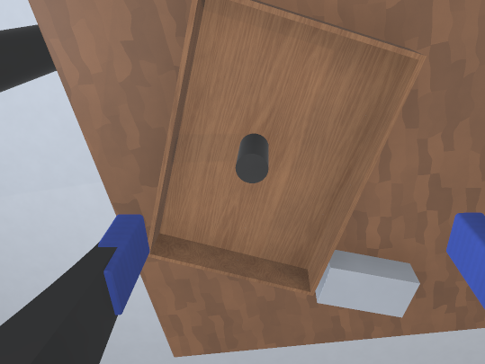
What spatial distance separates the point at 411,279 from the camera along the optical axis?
39.7cm

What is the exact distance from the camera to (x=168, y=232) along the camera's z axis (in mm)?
421

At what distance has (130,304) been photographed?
5.325 ft

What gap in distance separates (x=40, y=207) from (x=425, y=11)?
1453 millimetres

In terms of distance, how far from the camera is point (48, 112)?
1243 mm

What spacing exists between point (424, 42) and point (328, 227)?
19.8cm

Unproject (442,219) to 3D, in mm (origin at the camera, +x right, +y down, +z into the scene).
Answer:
(216, 41, 393)

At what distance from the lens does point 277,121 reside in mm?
352

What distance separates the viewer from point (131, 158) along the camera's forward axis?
15.16 inches

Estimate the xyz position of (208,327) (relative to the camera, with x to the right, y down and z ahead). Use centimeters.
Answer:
(-4.4, 18.9, 49.1)

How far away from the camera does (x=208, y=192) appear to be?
0.394m

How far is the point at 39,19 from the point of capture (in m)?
0.330

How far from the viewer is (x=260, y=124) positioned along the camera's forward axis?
35.5cm

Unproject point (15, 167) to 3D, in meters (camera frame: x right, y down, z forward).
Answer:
(-0.791, -0.050, 1.347)
